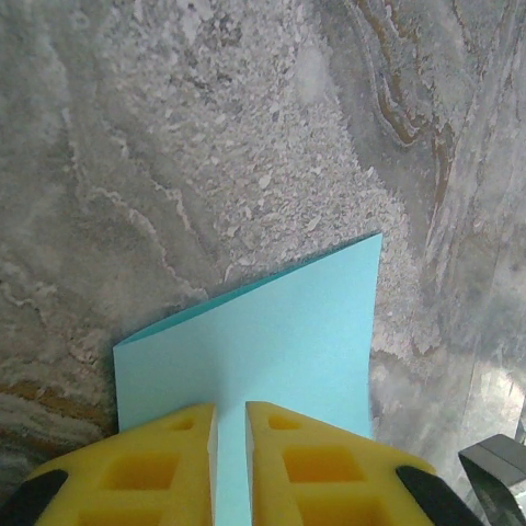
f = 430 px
lateral delta fingertips to the paper at pixel (x=287, y=329)
Reply in plain English. -> For the paper at pixel (x=287, y=329): 1.5 cm right.
In image space from the wrist cam, does the gripper go up or down toward the paper at pixel (x=287, y=329)? Reply in plain English. -> Up, as the camera sees it.
Give the along-axis distance from the fingertip plane to the paper at pixel (x=287, y=329). Reply in plain English. -> Looks like 2.2 cm.
